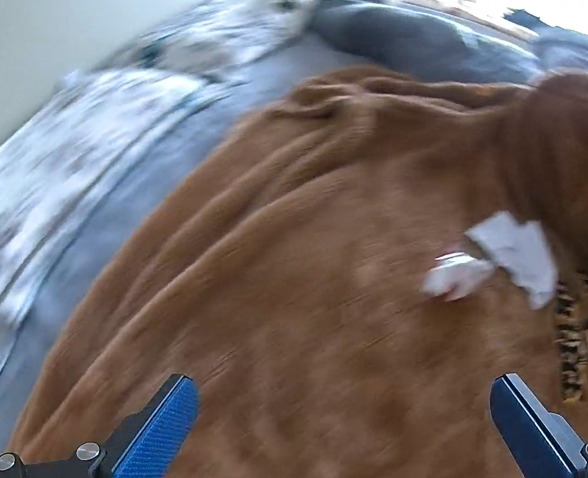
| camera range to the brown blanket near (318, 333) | 31.4 centimeters |
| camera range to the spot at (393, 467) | 22.8 centimeters |
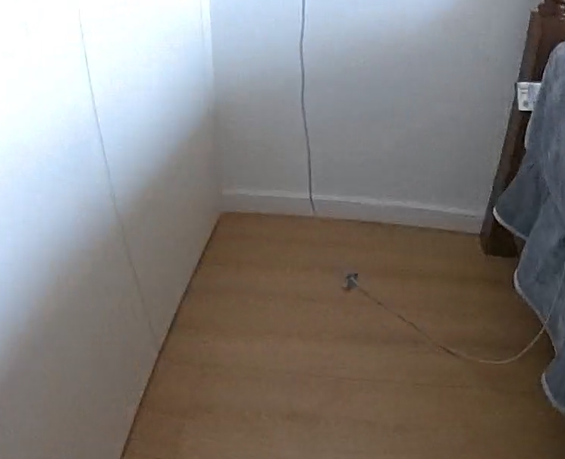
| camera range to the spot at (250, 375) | 73.6 centimeters |
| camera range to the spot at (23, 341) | 41.3 centimeters |
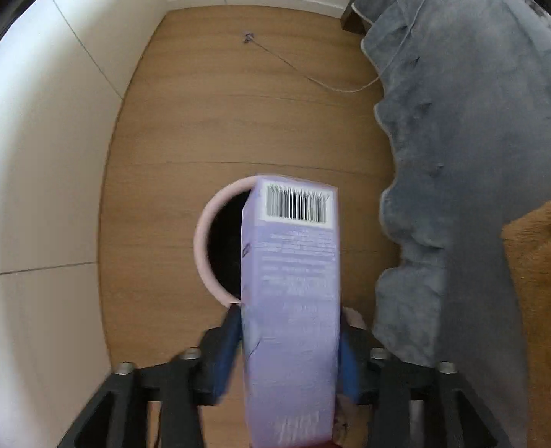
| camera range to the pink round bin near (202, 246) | 27.7 centimeters |
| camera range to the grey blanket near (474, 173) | 20.6 centimeters |
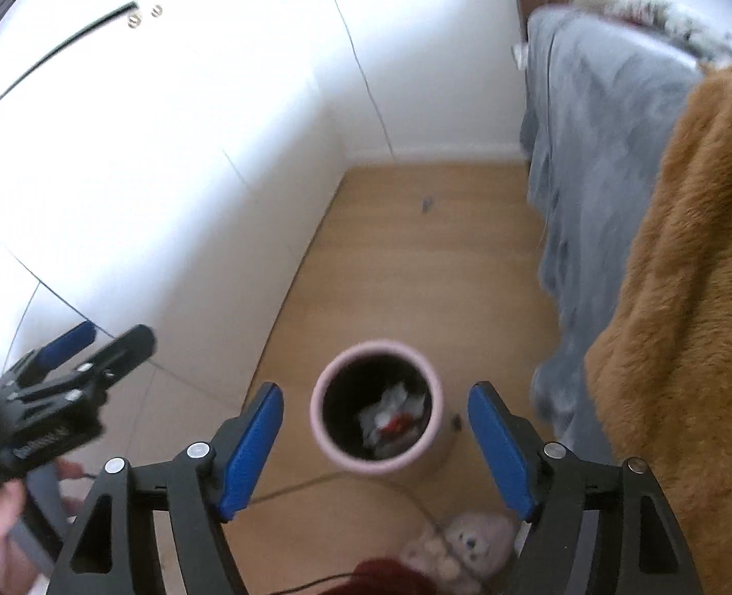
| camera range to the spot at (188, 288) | 53.4 centimeters |
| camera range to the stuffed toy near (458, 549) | 34.2 centimeters |
